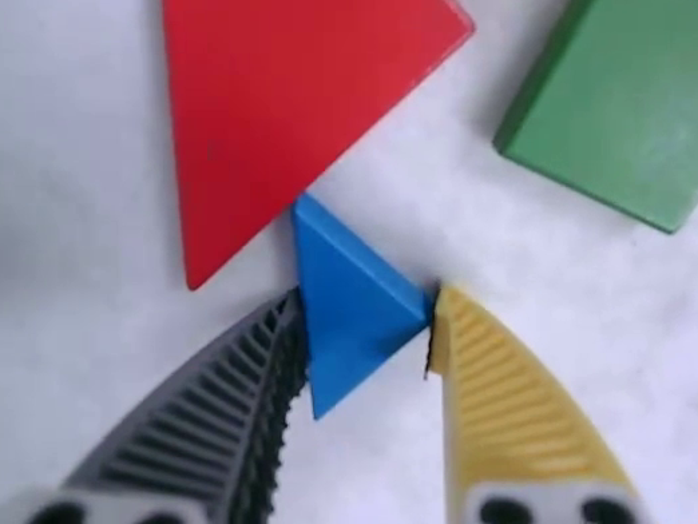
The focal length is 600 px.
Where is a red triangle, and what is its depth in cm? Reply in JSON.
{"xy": [270, 43], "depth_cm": 9.5}
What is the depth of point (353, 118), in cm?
9.9
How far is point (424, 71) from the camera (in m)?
0.096
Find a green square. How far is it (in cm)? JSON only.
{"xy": [645, 103], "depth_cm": 9.5}
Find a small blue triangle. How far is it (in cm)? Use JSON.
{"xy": [351, 285], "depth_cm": 11.0}
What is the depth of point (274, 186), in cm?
10.3
